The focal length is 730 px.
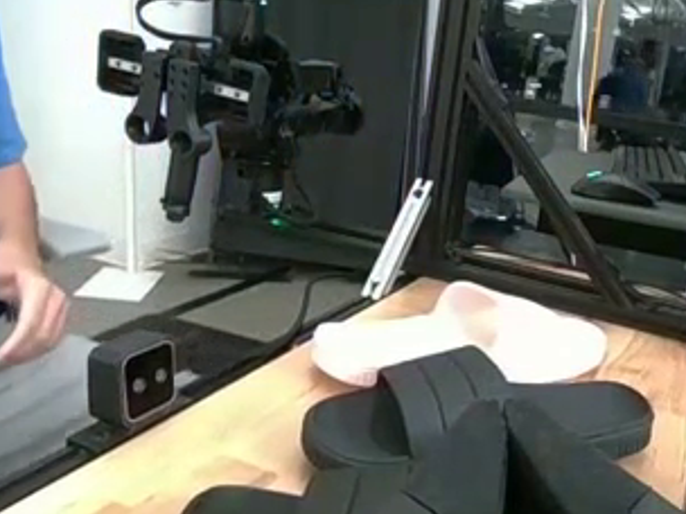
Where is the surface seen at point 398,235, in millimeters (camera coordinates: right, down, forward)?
(61, -22, 778)

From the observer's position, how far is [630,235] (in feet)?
3.287

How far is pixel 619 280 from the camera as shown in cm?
72.7

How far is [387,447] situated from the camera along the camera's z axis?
421 mm

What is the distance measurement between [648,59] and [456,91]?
3081 millimetres

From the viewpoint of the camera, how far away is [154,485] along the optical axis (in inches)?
16.23

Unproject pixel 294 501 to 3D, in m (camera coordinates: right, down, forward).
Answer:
(-0.022, 0.116, 0.344)

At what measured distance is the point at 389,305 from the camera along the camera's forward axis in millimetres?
733

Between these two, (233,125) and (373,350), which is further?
(233,125)

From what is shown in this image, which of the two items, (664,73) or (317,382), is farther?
(664,73)

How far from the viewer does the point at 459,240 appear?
0.856m

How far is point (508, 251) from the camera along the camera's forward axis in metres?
0.880

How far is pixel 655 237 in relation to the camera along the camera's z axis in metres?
0.988

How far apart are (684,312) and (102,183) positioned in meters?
2.694

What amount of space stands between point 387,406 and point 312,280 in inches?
13.38

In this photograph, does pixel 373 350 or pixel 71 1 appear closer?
pixel 373 350

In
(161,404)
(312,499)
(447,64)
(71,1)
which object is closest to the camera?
(312,499)

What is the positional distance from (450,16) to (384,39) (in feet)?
8.789

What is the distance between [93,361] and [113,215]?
277.5 centimetres

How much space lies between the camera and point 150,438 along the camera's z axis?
0.459 m

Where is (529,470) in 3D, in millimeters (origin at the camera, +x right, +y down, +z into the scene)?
(21, 24, 81)

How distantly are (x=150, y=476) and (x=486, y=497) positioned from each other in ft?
1.255

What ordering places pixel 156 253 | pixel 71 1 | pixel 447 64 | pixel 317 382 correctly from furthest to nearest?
1. pixel 156 253
2. pixel 71 1
3. pixel 447 64
4. pixel 317 382
